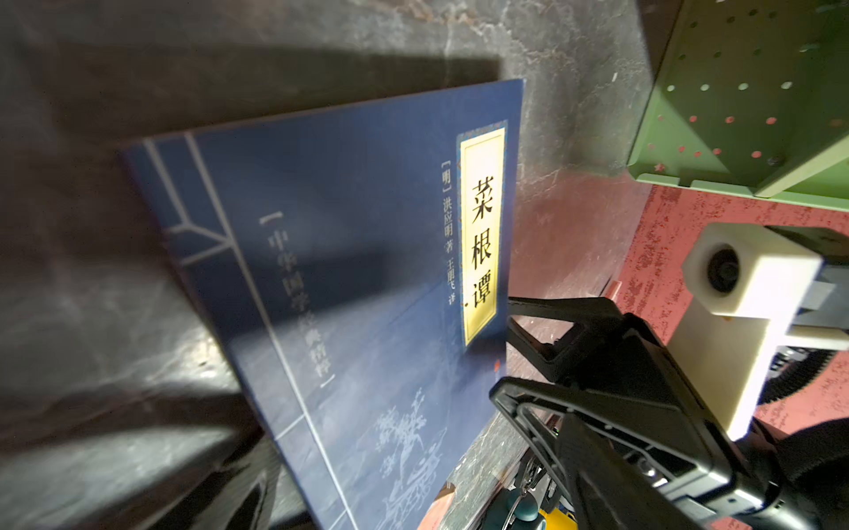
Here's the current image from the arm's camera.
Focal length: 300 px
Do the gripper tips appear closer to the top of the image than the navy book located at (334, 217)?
no

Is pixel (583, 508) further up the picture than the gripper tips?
no

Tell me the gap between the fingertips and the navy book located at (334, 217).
68 millimeters

